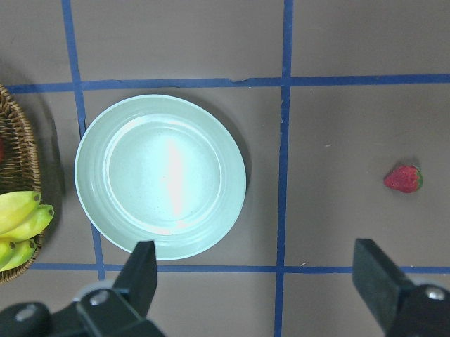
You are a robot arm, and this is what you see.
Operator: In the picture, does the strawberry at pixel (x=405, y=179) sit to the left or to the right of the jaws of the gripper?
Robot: right
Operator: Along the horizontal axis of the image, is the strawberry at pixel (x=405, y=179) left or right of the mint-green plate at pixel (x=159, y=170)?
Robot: right
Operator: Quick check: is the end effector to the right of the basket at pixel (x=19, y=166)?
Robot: yep
